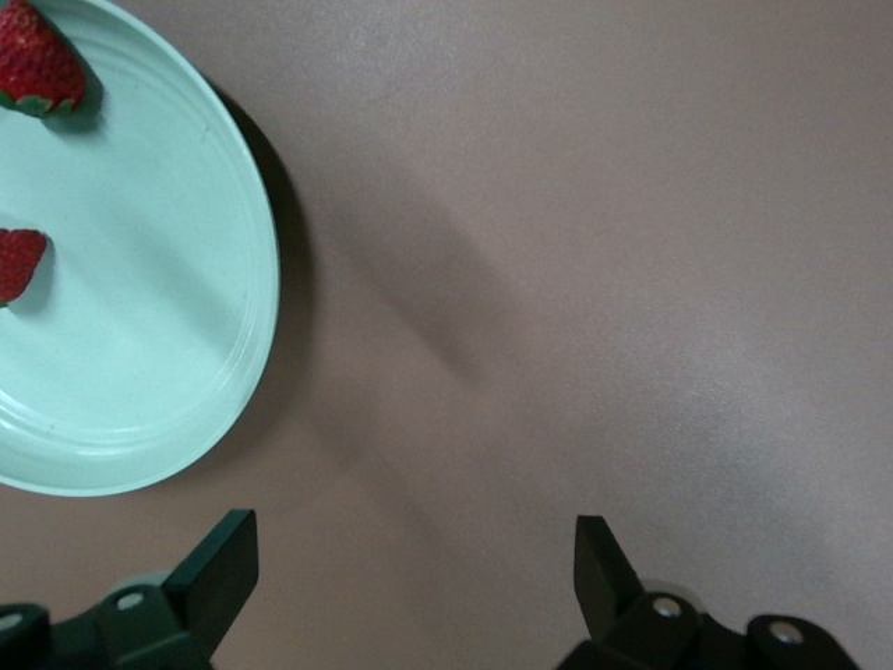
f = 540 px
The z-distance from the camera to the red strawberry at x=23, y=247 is 21.7 cm.
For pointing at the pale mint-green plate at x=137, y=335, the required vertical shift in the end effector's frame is up.
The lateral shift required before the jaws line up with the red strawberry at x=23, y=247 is 16.3 cm left.
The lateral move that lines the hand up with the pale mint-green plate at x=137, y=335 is 12.6 cm left.
